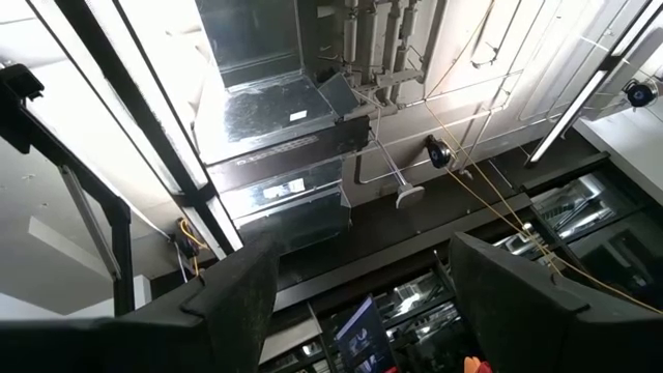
Prompt: between the surface at (125, 299) and the surface at (18, 194) which is further from camera
Response: the surface at (18, 194)

Prompt: Find the depth of the surface at (642, 166).
Response: 439 cm

Prompt: Which lies at a shorter distance from the camera: the surface at (280, 236) or the surface at (633, 283)?
Response: the surface at (280, 236)

Prompt: Report the depth value at the surface at (387, 306).
Response: 360 cm

Prompt: Distance of the surface at (487, 134) from the lens?
Response: 399 cm

Prompt: Between the surface at (487, 134) and the surface at (125, 299), what's the distance?
Response: 403 cm

Prompt: Roughly how far is the surface at (18, 194) from the surface at (633, 283) in the actual scene?
Response: 606 cm

